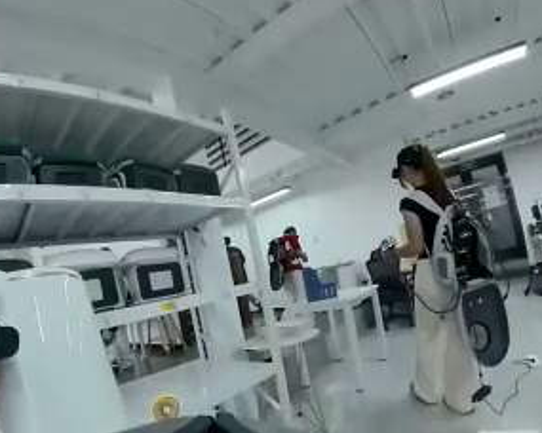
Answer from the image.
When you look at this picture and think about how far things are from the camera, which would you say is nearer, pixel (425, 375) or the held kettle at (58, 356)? The held kettle at (58, 356).
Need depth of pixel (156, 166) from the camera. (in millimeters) 1257 mm.
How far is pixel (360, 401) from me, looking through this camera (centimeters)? 182.8 cm.
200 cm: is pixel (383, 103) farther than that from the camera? Yes.
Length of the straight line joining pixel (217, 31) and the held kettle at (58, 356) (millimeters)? 2562 mm.
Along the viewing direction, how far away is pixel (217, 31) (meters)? 2.165 m.
